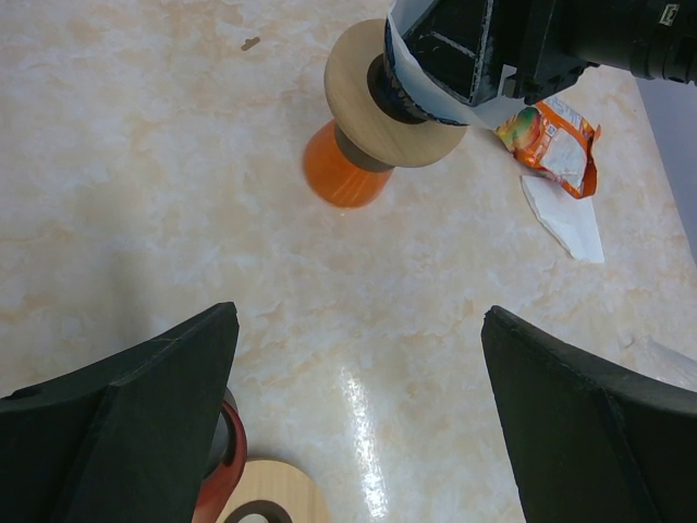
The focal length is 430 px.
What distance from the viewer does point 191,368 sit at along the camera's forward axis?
0.110 m

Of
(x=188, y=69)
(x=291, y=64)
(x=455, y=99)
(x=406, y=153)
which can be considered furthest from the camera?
(x=291, y=64)

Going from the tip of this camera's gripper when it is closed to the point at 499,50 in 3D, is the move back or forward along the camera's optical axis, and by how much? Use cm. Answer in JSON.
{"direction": "forward", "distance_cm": 5.5}

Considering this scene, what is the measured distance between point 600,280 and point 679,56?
453mm

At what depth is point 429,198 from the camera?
0.482 meters

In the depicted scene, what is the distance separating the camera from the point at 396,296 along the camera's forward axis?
1.446 feet

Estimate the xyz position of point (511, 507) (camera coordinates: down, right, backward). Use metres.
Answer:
(0.254, 0.163, -0.436)

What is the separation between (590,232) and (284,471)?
47.8 centimetres

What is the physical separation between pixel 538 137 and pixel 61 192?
0.514 m

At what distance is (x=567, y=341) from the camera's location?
0.512 m

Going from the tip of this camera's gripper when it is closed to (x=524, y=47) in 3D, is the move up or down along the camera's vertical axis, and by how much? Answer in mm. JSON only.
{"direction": "up", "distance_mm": 117}

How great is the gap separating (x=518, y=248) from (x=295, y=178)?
28.1 centimetres

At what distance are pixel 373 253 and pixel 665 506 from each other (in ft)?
1.253

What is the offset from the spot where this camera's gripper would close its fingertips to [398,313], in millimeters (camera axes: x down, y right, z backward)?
(33, 44, -288)

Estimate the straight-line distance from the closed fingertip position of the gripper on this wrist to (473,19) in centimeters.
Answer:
16.4

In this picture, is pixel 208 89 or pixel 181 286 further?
pixel 208 89

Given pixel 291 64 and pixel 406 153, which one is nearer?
pixel 406 153

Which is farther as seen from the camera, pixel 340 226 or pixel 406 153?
pixel 340 226

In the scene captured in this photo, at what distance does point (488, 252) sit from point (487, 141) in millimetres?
146

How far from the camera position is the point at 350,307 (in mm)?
419

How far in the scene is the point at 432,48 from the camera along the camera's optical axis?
9.21 inches

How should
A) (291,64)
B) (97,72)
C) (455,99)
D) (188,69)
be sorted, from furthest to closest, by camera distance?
1. (291,64)
2. (188,69)
3. (97,72)
4. (455,99)

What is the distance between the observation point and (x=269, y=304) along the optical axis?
0.391m

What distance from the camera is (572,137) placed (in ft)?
1.771

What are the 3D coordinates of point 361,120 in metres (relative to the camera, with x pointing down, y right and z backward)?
(-0.101, 0.005, -0.302)

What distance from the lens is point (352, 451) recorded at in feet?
1.278

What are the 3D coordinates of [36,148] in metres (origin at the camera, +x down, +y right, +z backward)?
(-0.094, -0.263, -0.348)
